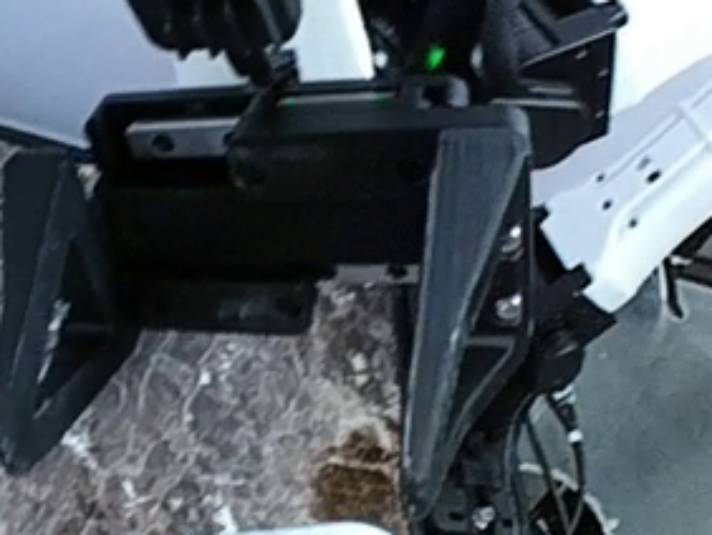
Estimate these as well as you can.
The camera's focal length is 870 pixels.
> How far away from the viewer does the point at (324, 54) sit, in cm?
21.5 cm.
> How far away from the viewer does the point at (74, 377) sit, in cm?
20.7 cm.
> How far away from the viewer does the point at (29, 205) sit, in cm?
19.7 cm.
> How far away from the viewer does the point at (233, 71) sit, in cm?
20.4 cm.
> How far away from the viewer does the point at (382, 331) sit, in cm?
60.2 cm.
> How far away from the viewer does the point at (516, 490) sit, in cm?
53.8 cm.
